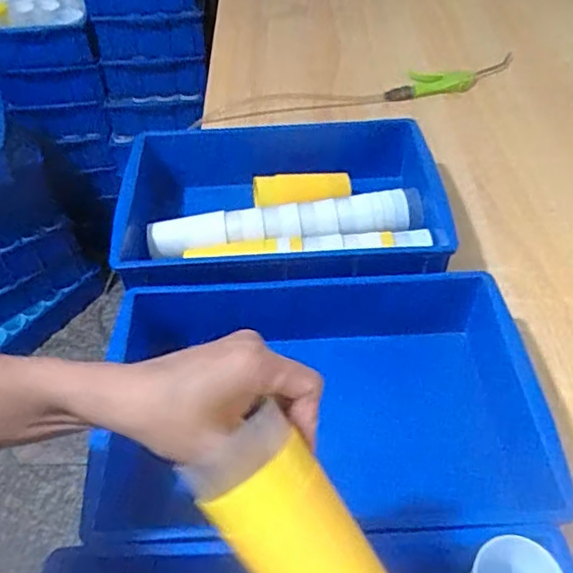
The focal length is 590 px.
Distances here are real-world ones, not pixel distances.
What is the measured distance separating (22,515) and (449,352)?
117.6cm

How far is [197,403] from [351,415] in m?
0.34

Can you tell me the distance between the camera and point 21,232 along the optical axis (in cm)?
139.5

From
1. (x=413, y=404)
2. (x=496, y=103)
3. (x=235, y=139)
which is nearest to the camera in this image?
(x=413, y=404)

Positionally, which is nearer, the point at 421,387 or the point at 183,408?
the point at 183,408

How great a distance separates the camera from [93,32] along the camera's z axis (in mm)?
1533

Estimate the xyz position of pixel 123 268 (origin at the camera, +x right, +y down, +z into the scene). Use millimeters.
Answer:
(-185, -21, 667)

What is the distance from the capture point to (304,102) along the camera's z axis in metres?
1.05

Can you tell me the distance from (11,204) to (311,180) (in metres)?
0.87

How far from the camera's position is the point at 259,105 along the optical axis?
1047 mm

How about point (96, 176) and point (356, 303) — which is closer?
point (356, 303)

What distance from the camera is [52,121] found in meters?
1.71

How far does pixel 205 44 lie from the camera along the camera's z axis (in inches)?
58.12

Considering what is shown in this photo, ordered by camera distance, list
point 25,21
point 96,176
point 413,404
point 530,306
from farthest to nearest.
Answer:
point 96,176, point 25,21, point 530,306, point 413,404

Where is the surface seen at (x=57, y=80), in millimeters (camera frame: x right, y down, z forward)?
(-645, -579, 1653)

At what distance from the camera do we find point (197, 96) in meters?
1.56

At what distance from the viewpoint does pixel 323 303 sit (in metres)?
0.64

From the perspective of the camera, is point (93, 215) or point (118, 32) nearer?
point (118, 32)

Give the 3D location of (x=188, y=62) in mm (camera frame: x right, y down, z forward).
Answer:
(-256, -583, 1525)

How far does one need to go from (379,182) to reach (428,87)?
37.1 cm

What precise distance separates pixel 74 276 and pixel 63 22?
26.75 inches

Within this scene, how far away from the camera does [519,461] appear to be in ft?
1.70

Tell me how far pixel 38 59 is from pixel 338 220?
1279mm
